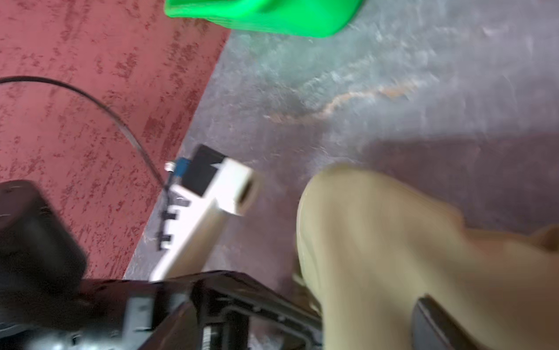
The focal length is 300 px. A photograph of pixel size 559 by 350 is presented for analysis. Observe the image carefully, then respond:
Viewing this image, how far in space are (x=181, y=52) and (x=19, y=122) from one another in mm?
251

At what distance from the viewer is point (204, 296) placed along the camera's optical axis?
17.8 centimetres

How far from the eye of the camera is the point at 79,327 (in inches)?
7.15

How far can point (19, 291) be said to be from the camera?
0.561ft

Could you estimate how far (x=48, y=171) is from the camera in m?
0.488

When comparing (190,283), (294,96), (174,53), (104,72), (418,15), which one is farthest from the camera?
(174,53)

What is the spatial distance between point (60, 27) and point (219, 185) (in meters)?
0.413

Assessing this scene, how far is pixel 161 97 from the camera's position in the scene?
0.534 metres

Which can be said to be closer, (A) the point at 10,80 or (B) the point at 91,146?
(A) the point at 10,80

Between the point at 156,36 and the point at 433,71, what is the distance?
463 millimetres

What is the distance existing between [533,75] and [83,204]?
60.4 cm

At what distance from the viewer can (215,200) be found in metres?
0.203

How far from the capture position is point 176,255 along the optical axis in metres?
0.199

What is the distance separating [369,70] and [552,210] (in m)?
0.149

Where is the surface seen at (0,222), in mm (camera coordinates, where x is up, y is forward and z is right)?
(-22, 166, -142)

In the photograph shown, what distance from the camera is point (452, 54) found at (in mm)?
179

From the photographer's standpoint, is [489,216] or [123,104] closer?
[489,216]

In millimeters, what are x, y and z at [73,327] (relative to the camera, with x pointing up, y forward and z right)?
(-78, 181, -113)

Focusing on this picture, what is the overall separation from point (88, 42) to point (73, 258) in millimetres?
386

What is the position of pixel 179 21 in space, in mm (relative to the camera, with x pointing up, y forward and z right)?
(248, 508, -170)

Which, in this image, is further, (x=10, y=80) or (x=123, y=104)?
(x=123, y=104)

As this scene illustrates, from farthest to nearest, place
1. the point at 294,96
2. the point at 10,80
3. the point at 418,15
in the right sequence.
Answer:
1. the point at 10,80
2. the point at 294,96
3. the point at 418,15

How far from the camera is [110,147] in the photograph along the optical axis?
20.47 inches
